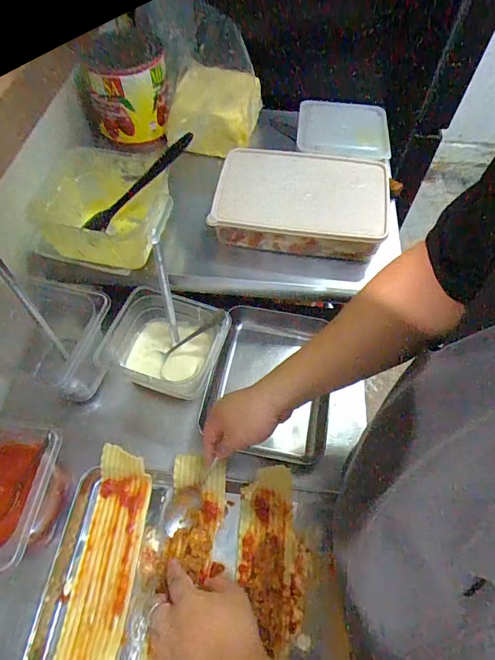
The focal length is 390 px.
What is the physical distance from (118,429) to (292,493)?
0.940 feet

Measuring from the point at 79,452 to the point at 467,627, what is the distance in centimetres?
54.3

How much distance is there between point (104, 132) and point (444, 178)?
178.9 centimetres

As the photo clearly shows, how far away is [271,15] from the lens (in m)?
0.51

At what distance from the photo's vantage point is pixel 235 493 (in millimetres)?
574

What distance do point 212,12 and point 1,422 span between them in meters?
0.69

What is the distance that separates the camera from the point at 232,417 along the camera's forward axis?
18.37 inches

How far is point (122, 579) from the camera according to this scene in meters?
0.52

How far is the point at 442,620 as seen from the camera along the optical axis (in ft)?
0.69

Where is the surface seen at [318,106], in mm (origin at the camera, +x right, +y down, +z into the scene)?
(152, -481, 832)

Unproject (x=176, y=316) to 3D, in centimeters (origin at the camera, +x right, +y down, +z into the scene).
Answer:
(-12.2, -2.3, 67.1)

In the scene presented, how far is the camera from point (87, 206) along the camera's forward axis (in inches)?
25.65

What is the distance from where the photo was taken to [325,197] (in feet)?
2.18

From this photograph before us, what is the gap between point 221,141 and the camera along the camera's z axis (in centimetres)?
74.0

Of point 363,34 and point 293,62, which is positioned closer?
point 363,34

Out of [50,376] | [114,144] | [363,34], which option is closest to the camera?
[363,34]

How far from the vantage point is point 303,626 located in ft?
1.64

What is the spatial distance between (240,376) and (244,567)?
0.944ft

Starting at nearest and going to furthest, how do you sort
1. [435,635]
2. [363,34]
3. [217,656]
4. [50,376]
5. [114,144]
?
[435,635]
[217,656]
[363,34]
[50,376]
[114,144]

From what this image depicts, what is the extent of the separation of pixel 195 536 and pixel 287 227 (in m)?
0.47

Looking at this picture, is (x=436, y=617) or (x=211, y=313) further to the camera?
(x=211, y=313)

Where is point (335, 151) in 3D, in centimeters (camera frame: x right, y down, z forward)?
(17.6, -35.8, 77.7)

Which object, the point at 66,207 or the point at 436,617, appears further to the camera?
the point at 66,207
